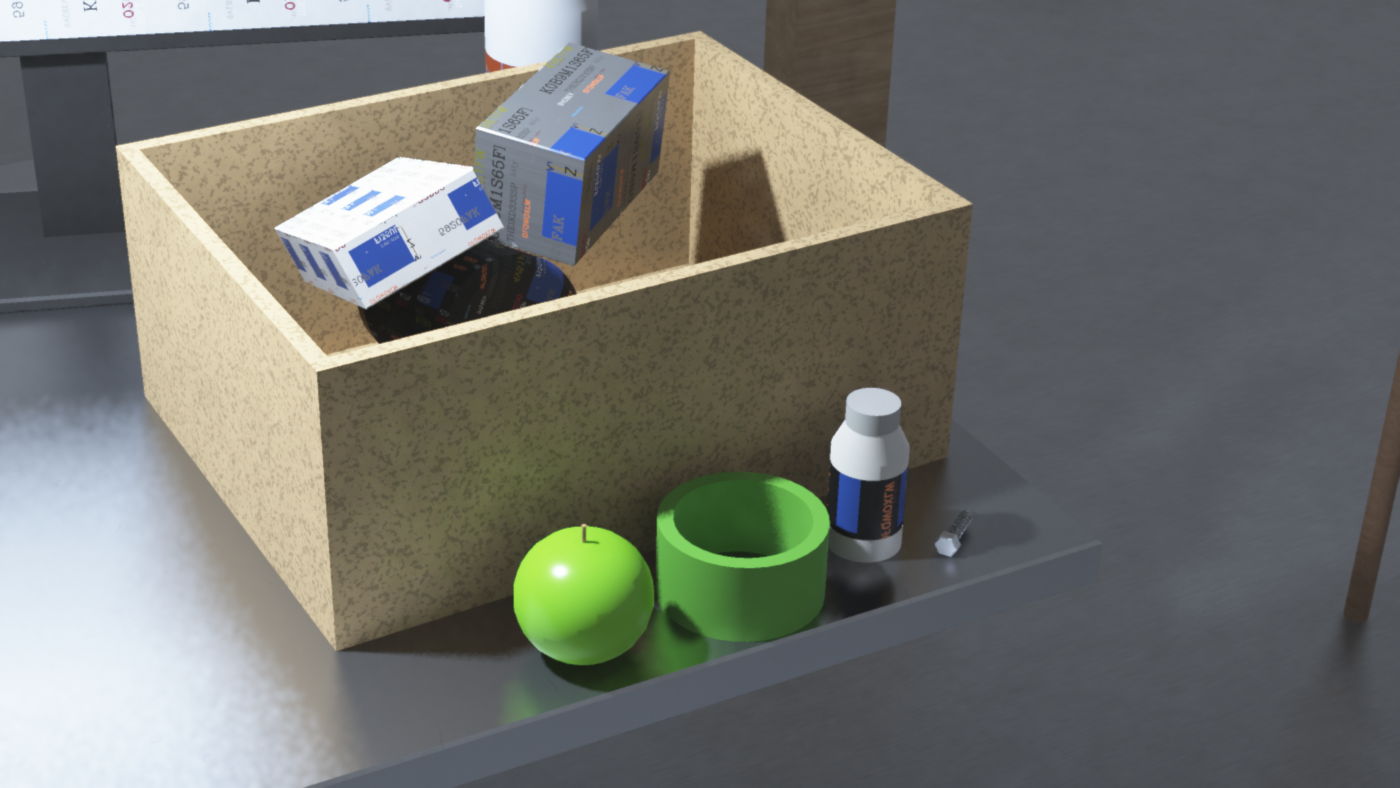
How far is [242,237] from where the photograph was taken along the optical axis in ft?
4.479

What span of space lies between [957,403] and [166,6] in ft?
5.367

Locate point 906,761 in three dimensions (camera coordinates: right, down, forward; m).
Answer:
(0.214, 0.380, 2.306)

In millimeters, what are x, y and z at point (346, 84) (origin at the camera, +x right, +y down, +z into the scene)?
(-603, -528, 3801)

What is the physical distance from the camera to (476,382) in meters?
1.141

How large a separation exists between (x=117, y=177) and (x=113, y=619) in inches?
17.79

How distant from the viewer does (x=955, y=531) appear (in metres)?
1.269

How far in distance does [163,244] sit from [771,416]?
0.360 metres

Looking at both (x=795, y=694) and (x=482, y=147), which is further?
(x=795, y=694)

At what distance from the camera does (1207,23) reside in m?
4.161

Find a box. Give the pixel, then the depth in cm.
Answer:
(572, 150), 126.9 cm

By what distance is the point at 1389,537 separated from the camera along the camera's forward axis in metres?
2.690

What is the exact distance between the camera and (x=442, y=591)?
1.193m

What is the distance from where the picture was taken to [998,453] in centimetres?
283.1

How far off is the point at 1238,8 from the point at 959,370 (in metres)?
1.561

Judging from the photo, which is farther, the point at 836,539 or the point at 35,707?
the point at 836,539

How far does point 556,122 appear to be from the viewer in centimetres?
129.4
